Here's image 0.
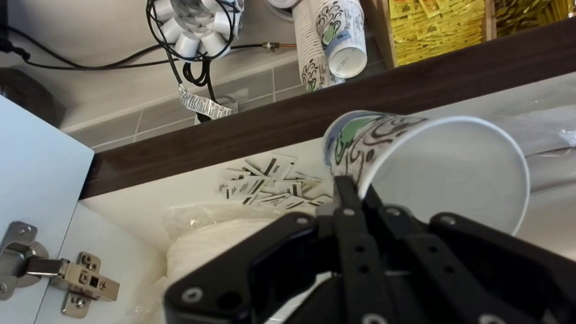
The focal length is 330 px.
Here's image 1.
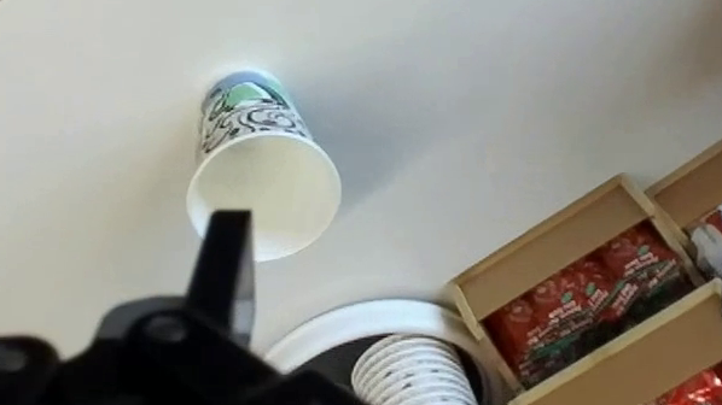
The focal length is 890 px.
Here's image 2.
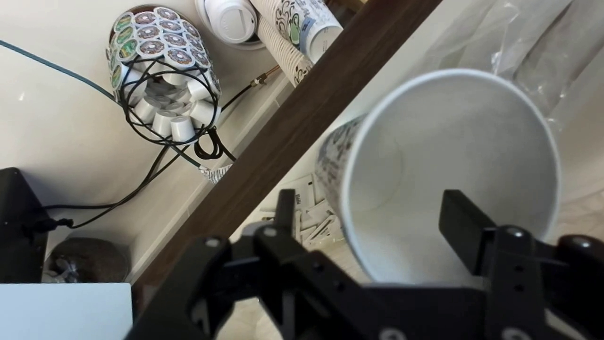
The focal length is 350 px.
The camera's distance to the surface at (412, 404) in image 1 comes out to 66.0 cm.
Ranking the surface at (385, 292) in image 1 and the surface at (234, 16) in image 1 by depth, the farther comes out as the surface at (385, 292) in image 1.
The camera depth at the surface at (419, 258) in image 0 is 9.3 cm.
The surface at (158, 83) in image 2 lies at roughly 68.3 cm from the camera.
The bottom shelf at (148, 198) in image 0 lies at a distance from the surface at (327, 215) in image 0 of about 24.5 cm.
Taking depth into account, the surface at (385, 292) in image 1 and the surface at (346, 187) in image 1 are 11.0 cm apart.
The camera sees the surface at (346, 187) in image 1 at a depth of 64.7 cm.
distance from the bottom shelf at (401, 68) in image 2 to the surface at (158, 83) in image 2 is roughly 59.3 cm
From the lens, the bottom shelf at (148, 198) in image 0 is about 32.4 cm away.
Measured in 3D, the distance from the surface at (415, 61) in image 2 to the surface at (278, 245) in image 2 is 15.6 cm.
